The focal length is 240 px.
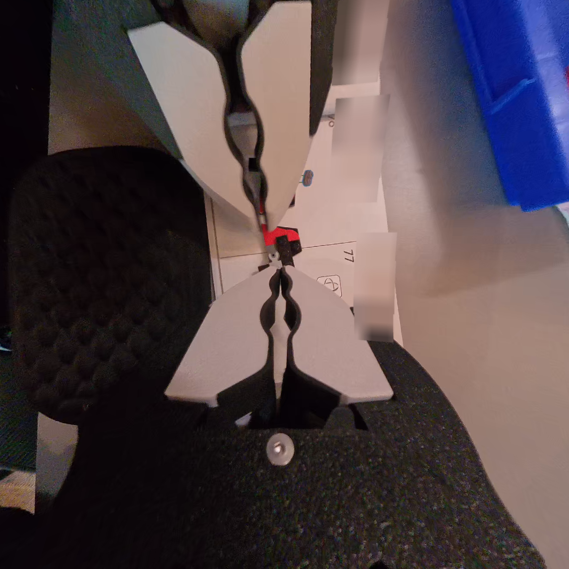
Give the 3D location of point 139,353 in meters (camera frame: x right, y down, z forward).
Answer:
(-0.092, 0.044, 0.152)

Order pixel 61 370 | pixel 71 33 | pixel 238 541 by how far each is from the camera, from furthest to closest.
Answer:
pixel 71 33
pixel 61 370
pixel 238 541

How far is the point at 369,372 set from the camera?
0.070 m

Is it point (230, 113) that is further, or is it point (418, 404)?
point (230, 113)

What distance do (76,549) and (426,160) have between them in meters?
0.227

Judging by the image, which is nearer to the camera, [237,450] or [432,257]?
[237,450]

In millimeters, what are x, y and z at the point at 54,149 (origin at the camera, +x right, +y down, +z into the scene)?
(-166, -97, 172)

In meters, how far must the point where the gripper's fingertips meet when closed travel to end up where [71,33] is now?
0.233

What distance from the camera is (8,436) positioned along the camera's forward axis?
207 millimetres

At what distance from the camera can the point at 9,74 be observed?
0.157 m

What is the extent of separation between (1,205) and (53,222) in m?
0.037

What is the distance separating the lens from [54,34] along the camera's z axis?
174 millimetres

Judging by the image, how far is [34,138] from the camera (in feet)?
0.556

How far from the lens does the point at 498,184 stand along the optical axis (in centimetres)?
16.8

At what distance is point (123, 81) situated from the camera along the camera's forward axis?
0.086m

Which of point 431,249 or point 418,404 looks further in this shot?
point 431,249

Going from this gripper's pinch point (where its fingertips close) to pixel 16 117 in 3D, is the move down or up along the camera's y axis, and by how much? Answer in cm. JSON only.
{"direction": "up", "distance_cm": 10.3}

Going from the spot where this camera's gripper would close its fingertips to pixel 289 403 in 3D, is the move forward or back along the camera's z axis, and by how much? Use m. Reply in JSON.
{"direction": "forward", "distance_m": 0.022}

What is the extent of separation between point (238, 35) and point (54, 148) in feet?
0.535

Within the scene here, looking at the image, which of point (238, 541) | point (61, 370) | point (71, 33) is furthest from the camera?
point (71, 33)

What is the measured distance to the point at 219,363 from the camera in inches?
2.85

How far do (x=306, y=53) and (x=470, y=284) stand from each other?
0.169m

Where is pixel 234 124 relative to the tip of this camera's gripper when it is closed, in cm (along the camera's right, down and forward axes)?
(-3.3, -10.3, 2.3)

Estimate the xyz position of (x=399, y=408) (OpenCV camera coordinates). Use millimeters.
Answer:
(29, 32, 61)

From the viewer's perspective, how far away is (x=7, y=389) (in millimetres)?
210

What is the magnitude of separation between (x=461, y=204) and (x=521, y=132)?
0.047m
